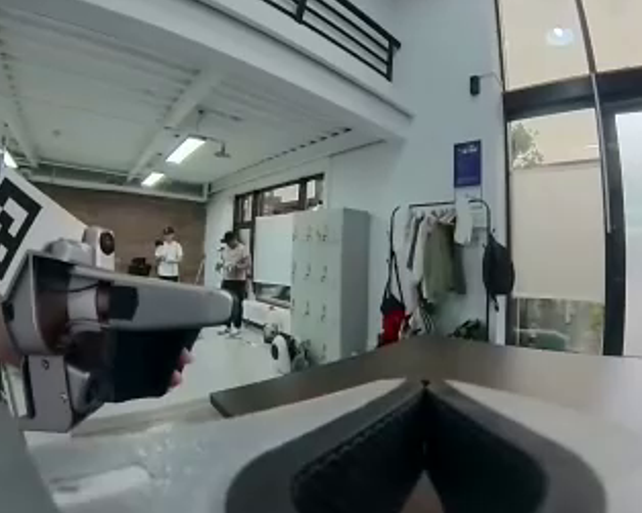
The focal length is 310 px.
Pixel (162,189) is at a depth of 5.90 m.
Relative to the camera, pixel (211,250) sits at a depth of 6.41 m.
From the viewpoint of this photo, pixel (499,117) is 2.41 m away.
